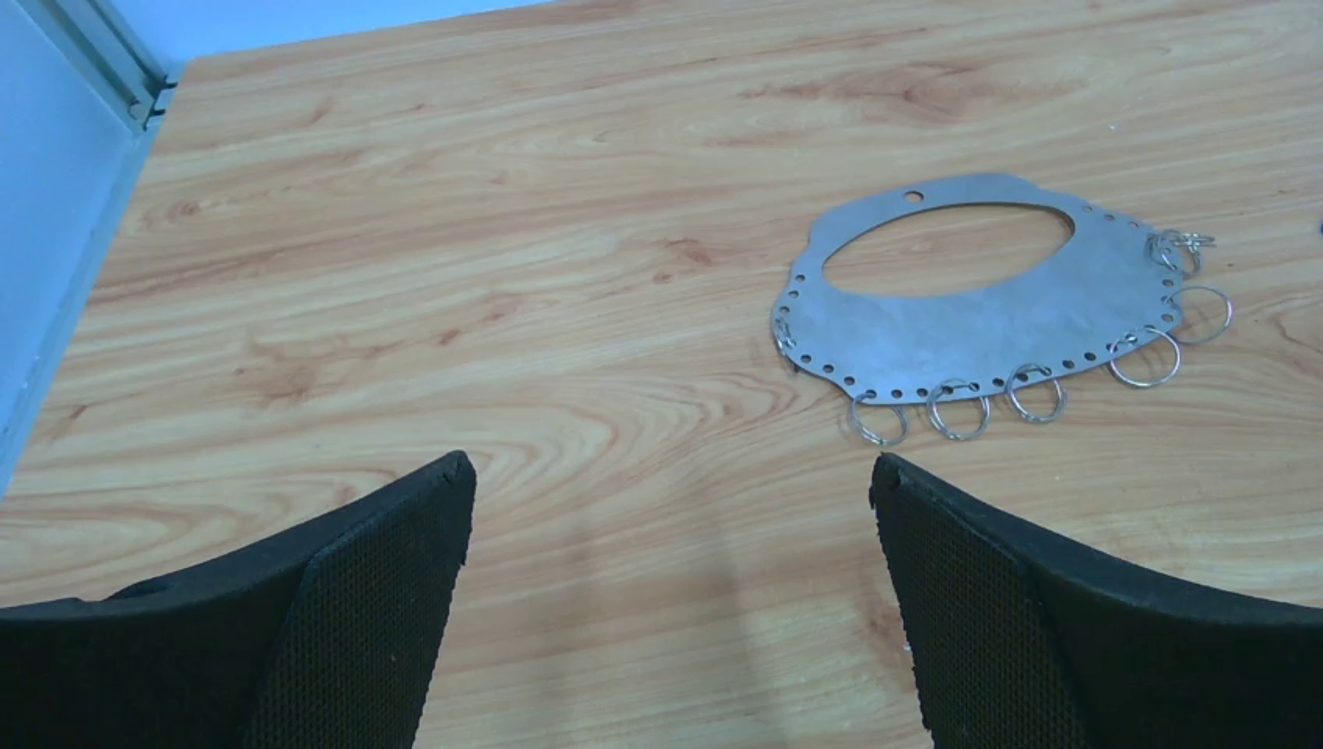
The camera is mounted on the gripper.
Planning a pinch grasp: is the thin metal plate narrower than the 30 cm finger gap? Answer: Yes
